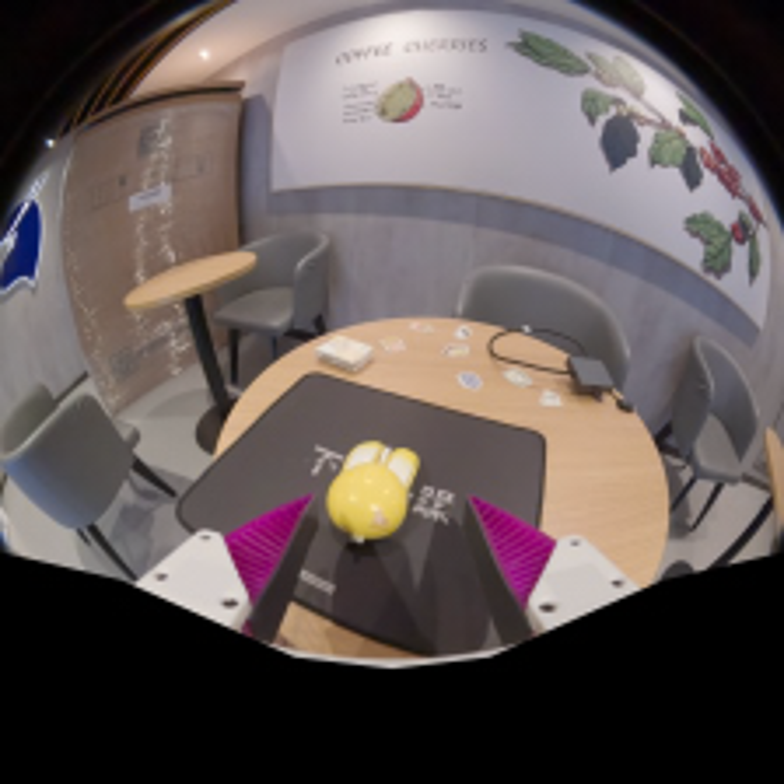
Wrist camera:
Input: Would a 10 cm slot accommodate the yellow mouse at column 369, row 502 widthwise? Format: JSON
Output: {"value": true}
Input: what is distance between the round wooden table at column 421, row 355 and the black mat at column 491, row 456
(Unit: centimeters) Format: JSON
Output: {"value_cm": 20.1}
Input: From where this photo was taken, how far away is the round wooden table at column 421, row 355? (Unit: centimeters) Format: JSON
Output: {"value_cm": 44.2}
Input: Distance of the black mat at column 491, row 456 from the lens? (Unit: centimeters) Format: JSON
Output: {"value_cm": 28.8}
